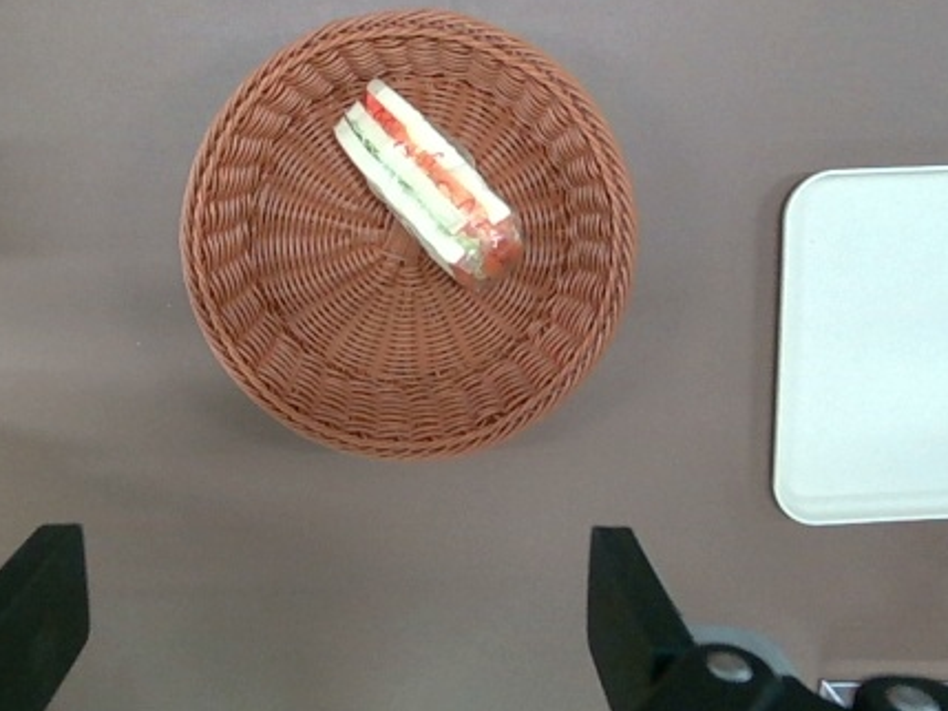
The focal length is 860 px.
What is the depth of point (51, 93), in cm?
58.6
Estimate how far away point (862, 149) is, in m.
0.596
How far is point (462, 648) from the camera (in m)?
0.660
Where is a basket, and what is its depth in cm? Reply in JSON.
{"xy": [292, 321], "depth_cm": 60.2}
